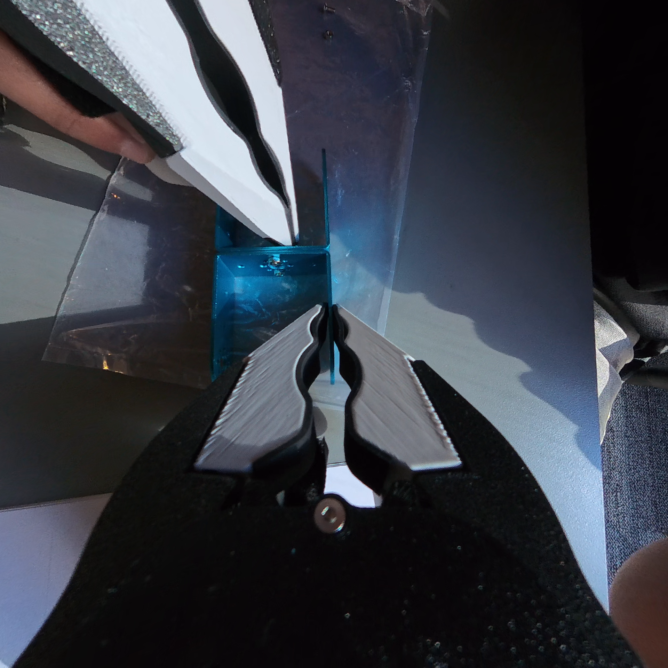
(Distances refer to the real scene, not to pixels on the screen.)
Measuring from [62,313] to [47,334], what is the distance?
0.51 inches

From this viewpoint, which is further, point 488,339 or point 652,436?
point 652,436

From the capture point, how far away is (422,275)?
0.163 m

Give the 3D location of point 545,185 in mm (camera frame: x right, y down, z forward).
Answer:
(133, -93, 176)

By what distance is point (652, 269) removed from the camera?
0.238 m

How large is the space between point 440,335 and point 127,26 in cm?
16.3

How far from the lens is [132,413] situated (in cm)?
14.4

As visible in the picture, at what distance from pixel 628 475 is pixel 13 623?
1336 mm

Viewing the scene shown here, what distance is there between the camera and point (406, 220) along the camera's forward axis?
0.169 meters

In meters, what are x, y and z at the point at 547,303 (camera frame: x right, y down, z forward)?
(0.122, -0.018, 0.161)

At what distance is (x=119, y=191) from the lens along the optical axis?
0.554 feet

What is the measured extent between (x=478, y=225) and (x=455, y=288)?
4.4cm

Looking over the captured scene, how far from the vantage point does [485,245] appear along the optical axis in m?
0.167

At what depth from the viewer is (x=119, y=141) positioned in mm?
101

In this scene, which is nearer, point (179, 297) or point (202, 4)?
point (202, 4)

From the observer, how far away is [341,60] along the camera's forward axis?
0.632 ft

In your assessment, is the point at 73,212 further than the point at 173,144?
Yes

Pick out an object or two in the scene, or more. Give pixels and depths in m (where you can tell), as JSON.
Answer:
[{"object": "dark table", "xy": [506, 181], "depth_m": 0.176}, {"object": "blue bracket assembly", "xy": [271, 289], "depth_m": 0.156}, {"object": "clear plastic sheet", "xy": [137, 275]}, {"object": "fastener", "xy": [275, 261], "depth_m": 0.142}]
